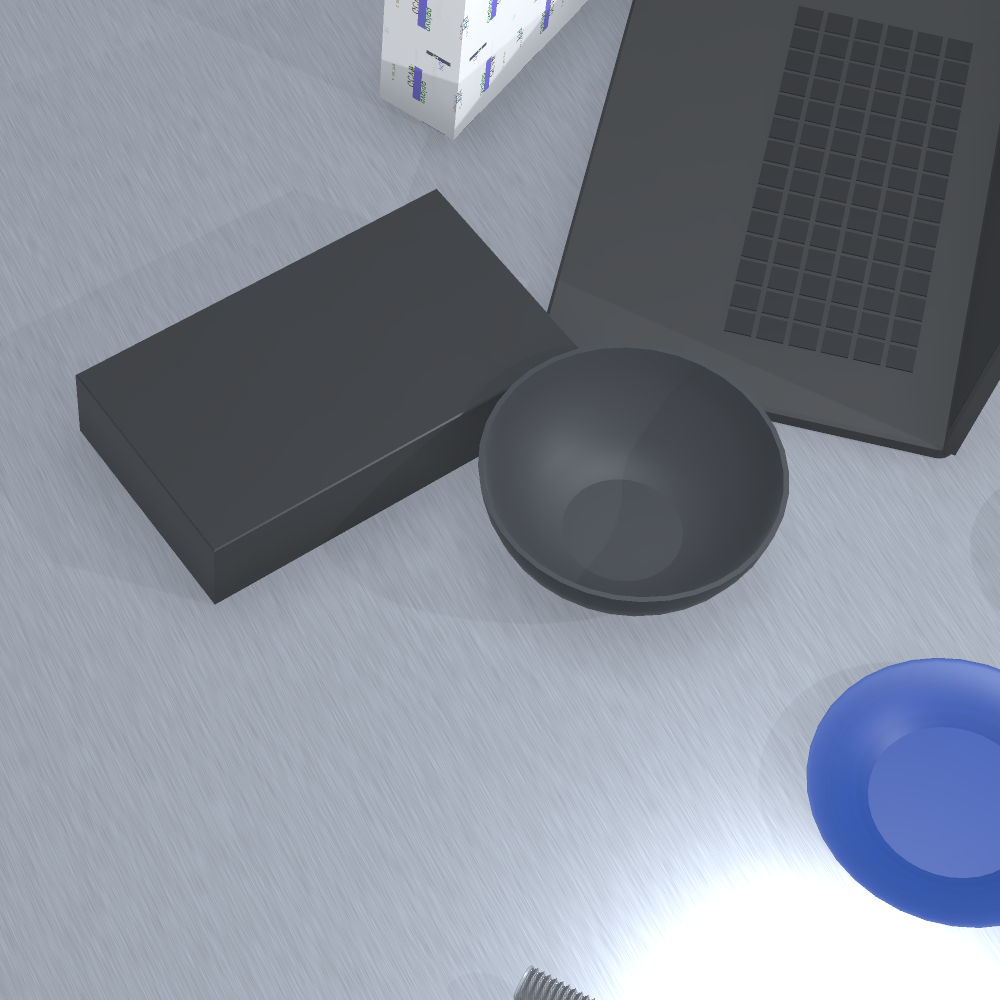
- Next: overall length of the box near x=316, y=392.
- 0.8ft.
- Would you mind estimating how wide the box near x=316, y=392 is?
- 0.5ft.
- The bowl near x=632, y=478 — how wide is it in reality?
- 0.5ft.
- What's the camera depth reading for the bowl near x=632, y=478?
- 5.5ft.
